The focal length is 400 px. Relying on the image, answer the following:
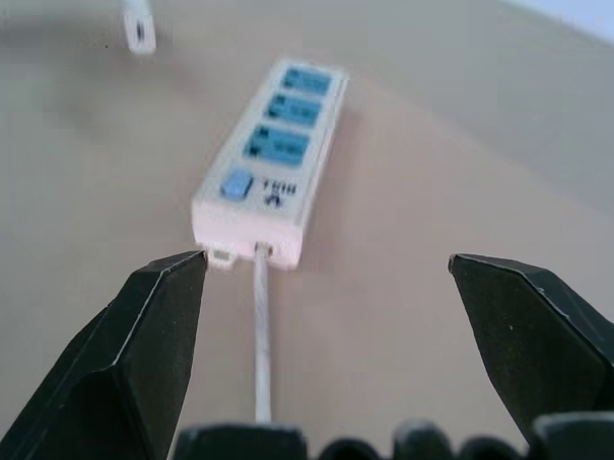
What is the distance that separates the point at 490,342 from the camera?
0.086 meters

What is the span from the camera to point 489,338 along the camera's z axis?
3.39 inches

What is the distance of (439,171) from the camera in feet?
1.037

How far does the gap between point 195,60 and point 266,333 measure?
270mm

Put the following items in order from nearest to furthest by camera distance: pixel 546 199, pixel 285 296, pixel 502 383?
1. pixel 502 383
2. pixel 285 296
3. pixel 546 199

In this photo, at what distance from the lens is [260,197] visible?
0.691 feet

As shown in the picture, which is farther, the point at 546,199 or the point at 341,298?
the point at 546,199

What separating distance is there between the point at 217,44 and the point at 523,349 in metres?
0.387

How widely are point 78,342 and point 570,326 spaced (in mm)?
78

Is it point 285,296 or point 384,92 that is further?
point 384,92

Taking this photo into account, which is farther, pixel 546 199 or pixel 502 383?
pixel 546 199

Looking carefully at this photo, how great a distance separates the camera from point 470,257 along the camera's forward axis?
0.095 m

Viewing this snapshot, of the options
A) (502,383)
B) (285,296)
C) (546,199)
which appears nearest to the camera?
(502,383)

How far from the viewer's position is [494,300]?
0.084m

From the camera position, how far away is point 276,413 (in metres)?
0.180

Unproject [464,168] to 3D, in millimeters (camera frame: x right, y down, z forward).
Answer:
(126, -49, 324)

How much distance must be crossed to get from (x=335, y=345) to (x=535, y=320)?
0.473 ft

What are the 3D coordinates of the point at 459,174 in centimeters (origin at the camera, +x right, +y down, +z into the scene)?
(12.0, -4.4, 31.7)

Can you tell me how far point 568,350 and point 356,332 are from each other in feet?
0.505

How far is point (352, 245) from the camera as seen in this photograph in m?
0.256

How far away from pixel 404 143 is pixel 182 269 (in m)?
0.281

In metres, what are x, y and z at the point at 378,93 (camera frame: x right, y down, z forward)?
(0.065, -0.126, 0.369)

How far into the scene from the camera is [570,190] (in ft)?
1.076
